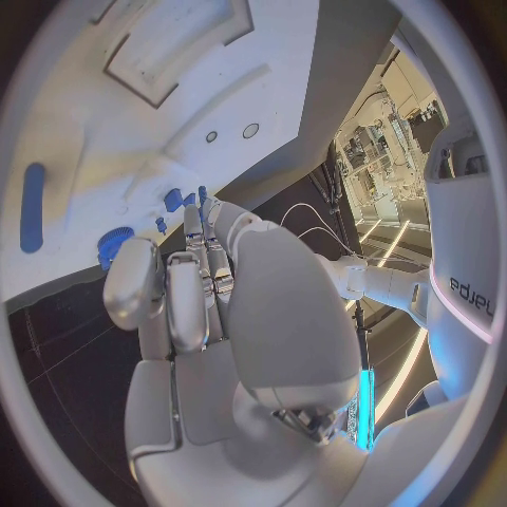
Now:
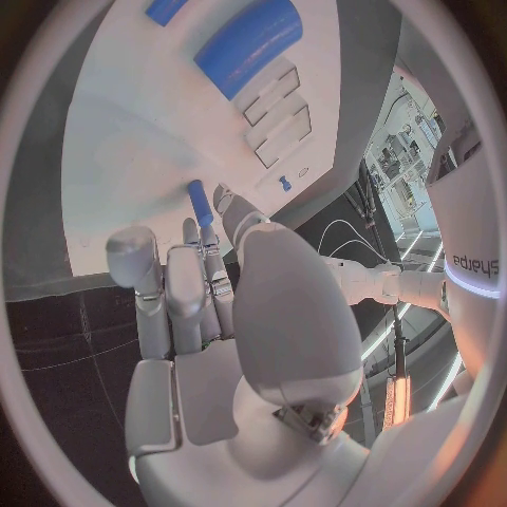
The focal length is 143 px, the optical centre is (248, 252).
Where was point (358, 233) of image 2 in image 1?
[323, 220]
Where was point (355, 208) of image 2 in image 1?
[320, 192]
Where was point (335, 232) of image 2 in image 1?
[297, 217]
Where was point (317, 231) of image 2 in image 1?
[277, 213]
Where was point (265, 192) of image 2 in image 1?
[190, 161]
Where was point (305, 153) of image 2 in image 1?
[255, 98]
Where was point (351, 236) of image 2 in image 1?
[315, 222]
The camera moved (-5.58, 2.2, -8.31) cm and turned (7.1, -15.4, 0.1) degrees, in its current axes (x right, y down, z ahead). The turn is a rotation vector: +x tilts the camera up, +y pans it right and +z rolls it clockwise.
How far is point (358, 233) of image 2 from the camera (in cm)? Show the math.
Match in image 1: (323, 220)
Lens distortion: too large to triangulate
Depth ≈ 60.8 cm
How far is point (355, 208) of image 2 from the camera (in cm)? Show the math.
Match in image 1: (320, 192)
Lens distortion: too large to triangulate
Depth ≈ 60.4 cm
